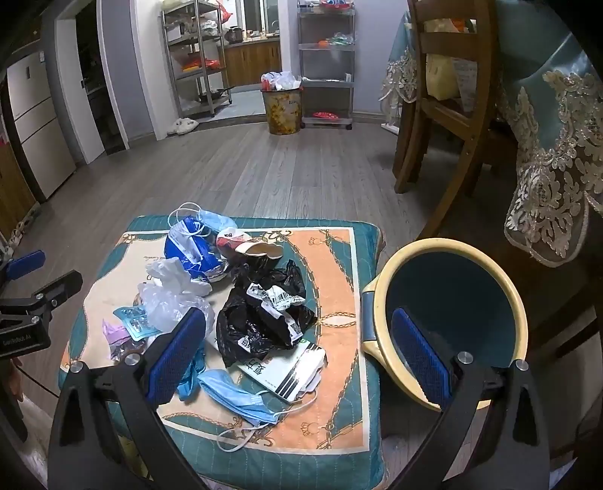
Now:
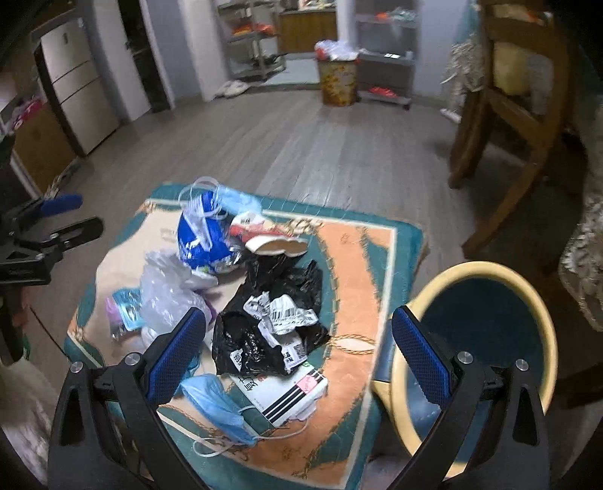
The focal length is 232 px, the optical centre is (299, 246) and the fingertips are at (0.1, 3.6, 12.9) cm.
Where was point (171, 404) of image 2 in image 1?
[185, 410]
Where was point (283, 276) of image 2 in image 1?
[268, 276]
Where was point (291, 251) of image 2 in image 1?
[271, 255]
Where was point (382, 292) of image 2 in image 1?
[352, 276]
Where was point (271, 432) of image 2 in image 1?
[287, 411]
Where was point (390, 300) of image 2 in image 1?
[360, 280]
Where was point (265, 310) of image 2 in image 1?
[264, 293]
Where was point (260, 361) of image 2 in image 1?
[264, 344]
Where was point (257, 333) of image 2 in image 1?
[260, 313]
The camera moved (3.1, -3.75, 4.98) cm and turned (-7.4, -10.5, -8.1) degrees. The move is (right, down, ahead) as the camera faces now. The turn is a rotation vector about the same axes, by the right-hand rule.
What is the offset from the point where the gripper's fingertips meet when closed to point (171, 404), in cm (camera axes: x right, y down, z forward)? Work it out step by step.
Same point in image 1: (185, 410)
Lens distortion: too large to triangulate
Depth by eye ≈ 19.4 cm
Right of the camera ≈ -15.0 cm
Down from the camera ≈ 18.5 cm
From the fingertips = (right, down, depth) - fingertips = (-15.0, 18.5, 19.4) - (0.1, 3.6, 12.9) = (-15.1, 14.9, 6.5) cm
Between the fingers? no
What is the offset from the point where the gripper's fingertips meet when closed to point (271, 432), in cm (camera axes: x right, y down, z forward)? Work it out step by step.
Same point in image 1: (287, 411)
Lens distortion: too large to triangulate
Depth by eye ≈ 17.7 cm
Right of the camera ≈ -2.8 cm
Down from the camera ≈ 18.8 cm
From the fingertips = (right, down, depth) - fingertips = (-2.8, 18.8, 17.7) - (0.1, 3.6, 12.9) = (-2.9, 15.2, 4.8) cm
Between the fingers? no
